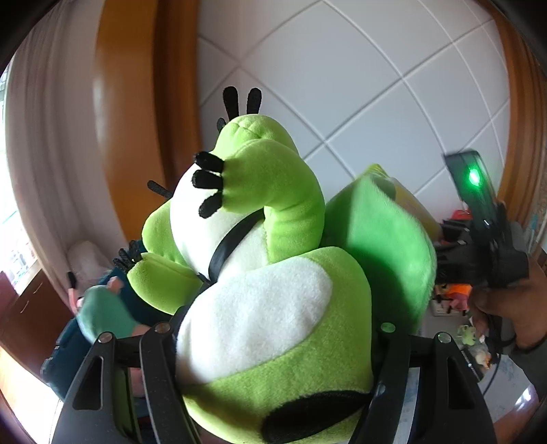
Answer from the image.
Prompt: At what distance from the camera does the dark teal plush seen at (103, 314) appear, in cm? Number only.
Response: 21.2

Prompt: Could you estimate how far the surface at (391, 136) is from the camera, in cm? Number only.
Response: 64.0

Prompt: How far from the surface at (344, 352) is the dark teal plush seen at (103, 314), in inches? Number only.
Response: 12.6

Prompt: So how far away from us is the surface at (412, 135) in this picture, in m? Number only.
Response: 0.620

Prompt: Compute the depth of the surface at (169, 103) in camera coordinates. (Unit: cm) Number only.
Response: 53.1

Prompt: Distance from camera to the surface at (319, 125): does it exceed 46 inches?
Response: No.

